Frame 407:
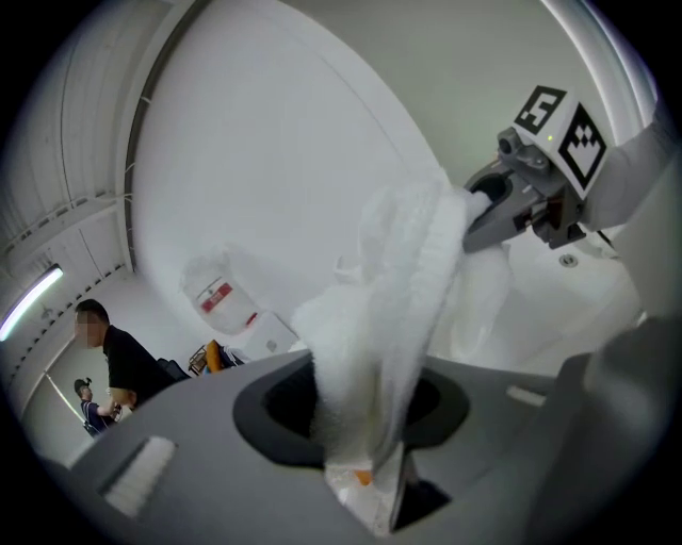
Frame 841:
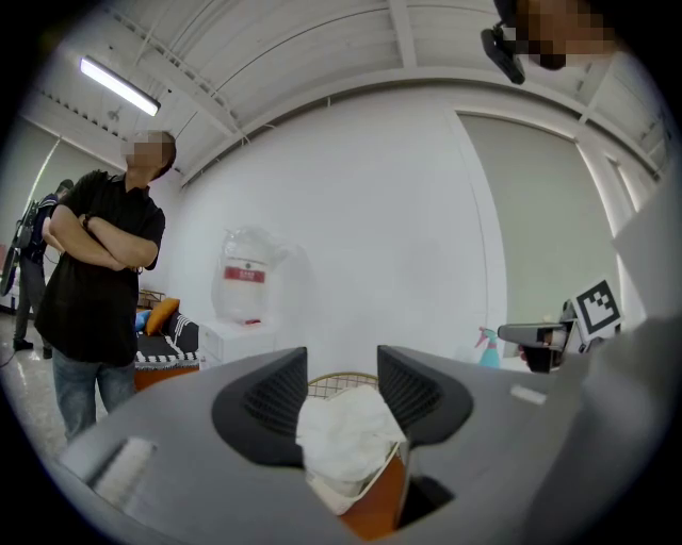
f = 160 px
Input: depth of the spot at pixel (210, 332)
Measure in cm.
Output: Around 54.5 cm.
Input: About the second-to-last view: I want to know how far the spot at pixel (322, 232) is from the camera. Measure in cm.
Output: It's roughly 59.1 cm from the lens.
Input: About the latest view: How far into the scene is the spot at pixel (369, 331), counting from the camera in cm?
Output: That's 61.3 cm.
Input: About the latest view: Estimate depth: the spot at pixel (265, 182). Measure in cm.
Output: Its depth is about 108.9 cm.
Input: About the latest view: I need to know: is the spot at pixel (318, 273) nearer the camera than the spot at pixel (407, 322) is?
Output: no
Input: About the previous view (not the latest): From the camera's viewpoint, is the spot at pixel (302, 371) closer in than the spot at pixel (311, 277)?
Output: yes
